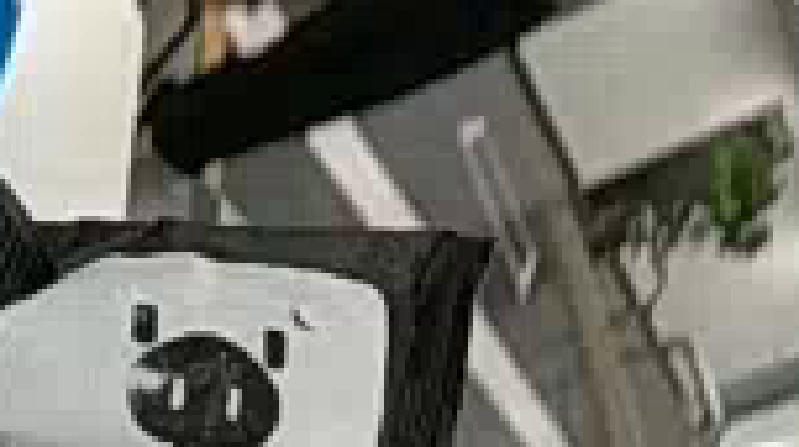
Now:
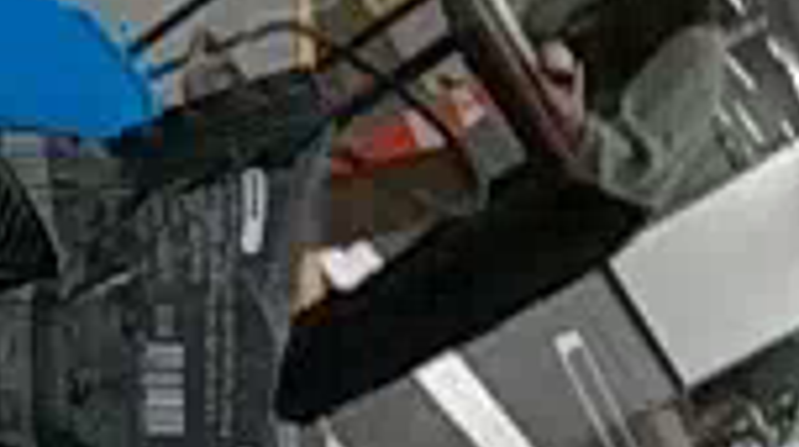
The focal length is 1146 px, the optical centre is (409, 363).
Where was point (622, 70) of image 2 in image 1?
out of view
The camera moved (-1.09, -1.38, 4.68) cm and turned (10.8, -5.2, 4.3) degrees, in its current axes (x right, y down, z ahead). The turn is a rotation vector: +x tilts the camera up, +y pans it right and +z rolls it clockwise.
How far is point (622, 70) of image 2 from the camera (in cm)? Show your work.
In image 1: out of view, so can't triangulate
Estimated depth ≈ 206.3 cm
